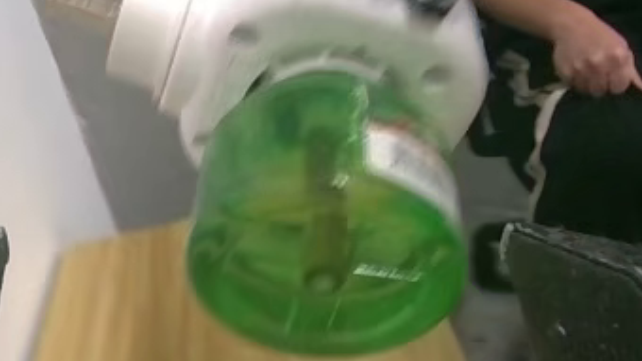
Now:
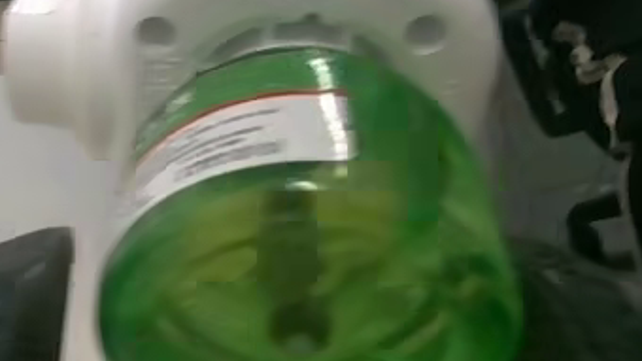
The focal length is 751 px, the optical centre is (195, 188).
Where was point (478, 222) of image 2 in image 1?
moved
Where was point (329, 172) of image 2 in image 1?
moved
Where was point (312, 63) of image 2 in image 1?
moved
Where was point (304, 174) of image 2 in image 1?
moved
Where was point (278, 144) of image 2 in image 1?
moved
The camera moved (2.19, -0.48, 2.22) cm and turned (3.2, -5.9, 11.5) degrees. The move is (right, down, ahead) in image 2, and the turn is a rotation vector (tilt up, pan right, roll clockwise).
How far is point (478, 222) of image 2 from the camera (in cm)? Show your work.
Match in image 1: it moved, so can't triangulate
Estimated depth: about 7.7 cm
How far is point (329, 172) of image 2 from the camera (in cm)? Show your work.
Match in image 1: it moved, so can't triangulate
Estimated depth: about 7.6 cm
